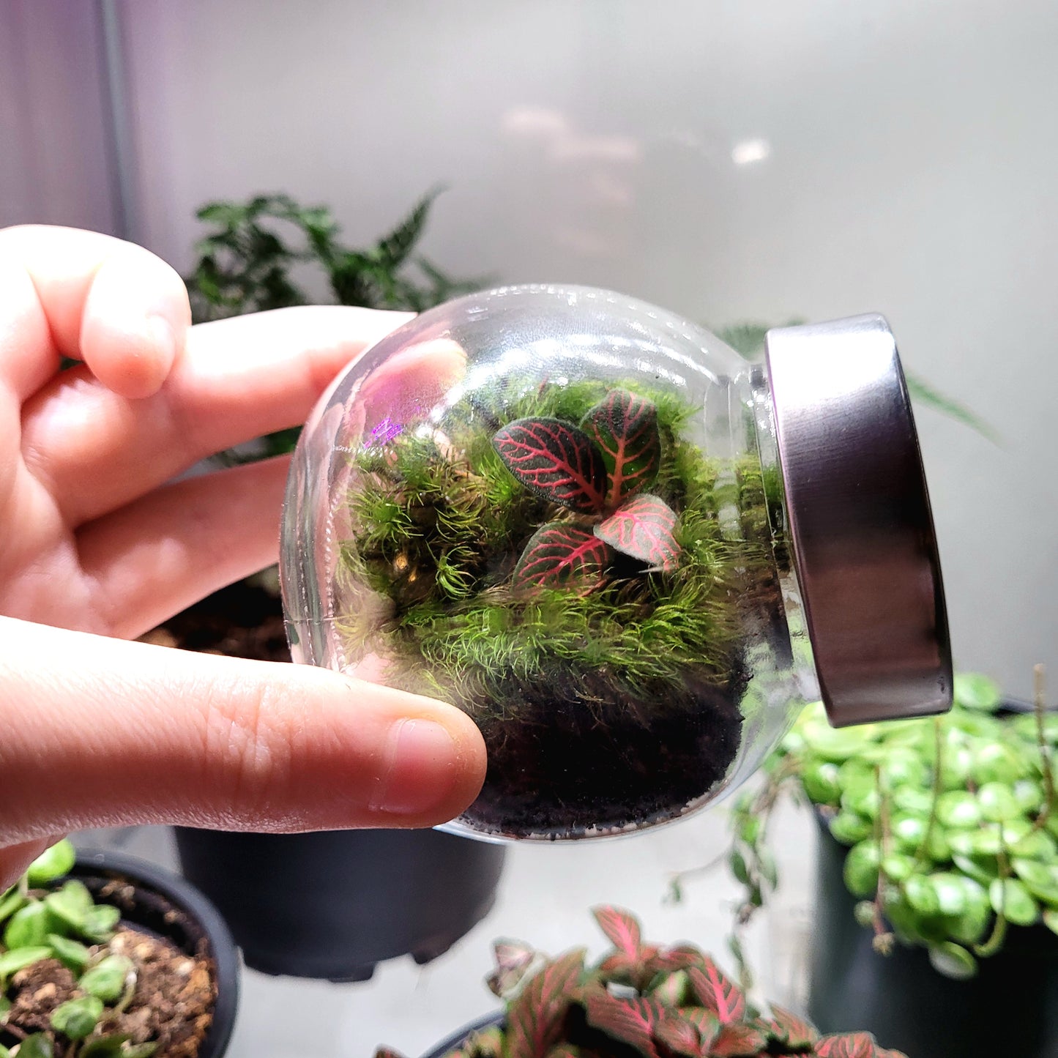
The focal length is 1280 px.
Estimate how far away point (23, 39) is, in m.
0.231
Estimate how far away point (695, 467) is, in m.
0.173
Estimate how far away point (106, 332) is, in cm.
22.0
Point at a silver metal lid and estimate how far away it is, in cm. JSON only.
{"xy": [860, 522], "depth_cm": 15.4}
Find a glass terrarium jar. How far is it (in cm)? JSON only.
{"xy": [619, 545], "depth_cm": 16.1}
